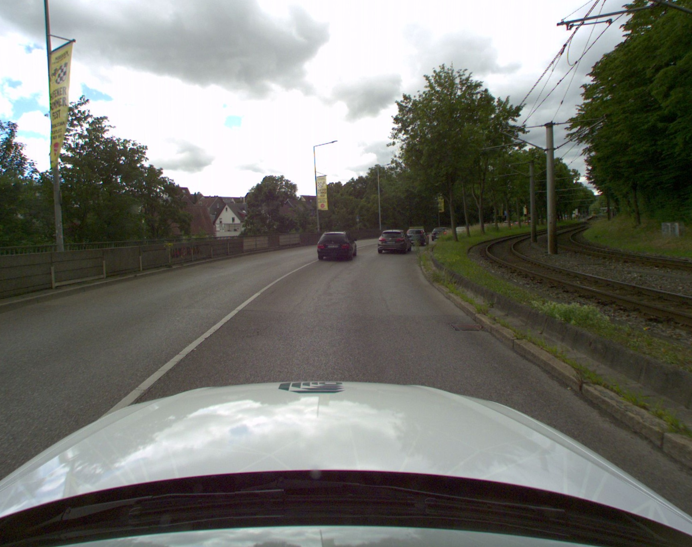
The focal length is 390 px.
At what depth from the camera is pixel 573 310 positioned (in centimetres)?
585

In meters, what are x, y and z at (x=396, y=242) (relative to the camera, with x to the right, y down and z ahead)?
(3.04, -1.95, 24.77)

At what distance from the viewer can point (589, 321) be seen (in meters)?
5.53

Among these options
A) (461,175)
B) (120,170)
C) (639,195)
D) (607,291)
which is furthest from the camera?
(639,195)

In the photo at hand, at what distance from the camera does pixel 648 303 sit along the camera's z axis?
321 inches

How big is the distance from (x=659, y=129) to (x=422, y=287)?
22.9m

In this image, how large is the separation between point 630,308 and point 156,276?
12.9 meters

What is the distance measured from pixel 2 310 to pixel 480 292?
961 cm

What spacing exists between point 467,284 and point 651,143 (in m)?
22.2

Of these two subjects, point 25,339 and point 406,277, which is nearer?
point 25,339

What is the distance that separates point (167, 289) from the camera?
10259 mm

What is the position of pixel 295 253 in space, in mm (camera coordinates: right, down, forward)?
(-3513, -1369, 25587)

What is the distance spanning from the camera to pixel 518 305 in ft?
21.9

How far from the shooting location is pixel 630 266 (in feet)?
46.5

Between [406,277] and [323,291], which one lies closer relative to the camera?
[323,291]

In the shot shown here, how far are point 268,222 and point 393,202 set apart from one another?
27.4m

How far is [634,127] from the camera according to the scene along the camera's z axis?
80.6ft

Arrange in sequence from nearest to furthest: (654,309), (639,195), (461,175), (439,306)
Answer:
(654,309)
(439,306)
(461,175)
(639,195)

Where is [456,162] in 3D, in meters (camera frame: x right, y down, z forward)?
(8.63, -8.77, 31.41)

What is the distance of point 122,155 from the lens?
19055mm

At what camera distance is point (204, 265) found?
17.0 m

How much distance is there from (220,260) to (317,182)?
940 inches
